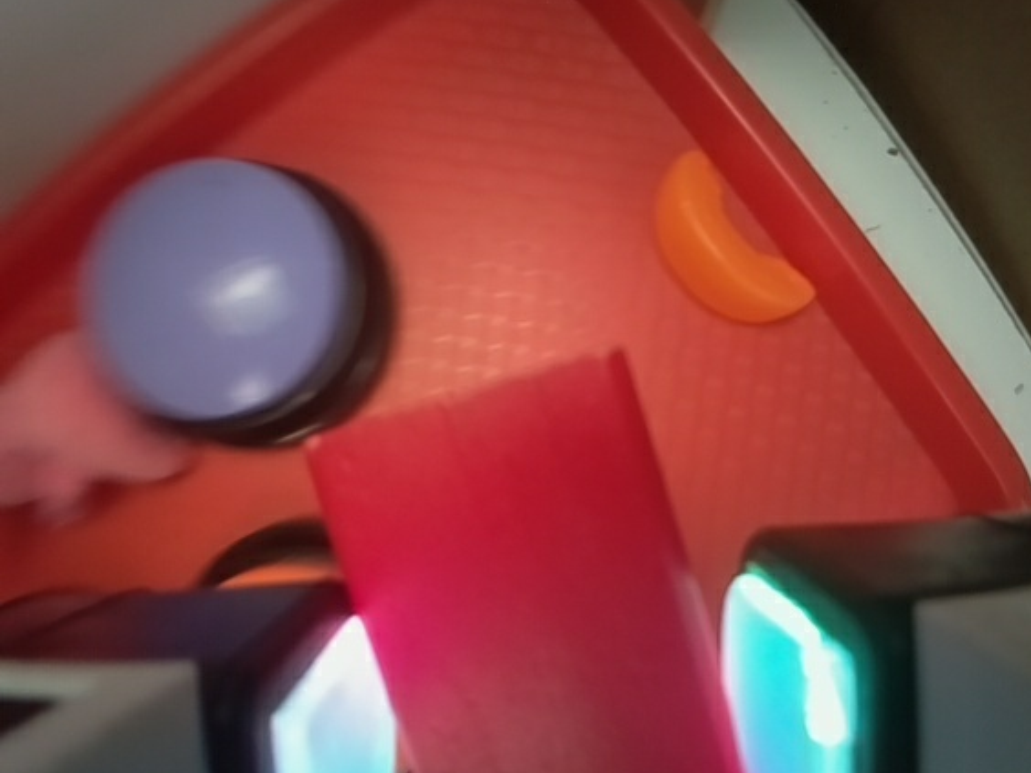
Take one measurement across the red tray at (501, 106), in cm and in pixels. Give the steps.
Real size ≈ 26.8 cm
Opposite edges: (142, 106), (965, 381)
Size in the image = √((965 - 142)² + (381 - 106)²) = 868 px
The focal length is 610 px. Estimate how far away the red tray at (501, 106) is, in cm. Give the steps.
Distance from the camera = focal length · real size / size in the image = 610 · 26.8 / 868 = 18.8 cm
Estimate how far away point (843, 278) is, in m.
0.179
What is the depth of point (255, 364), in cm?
15.1
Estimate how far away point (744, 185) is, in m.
0.185
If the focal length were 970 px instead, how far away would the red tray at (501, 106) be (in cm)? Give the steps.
Distance from the camera = focal length · real size / size in the image = 970 · 26.8 / 868 = 29.9 cm
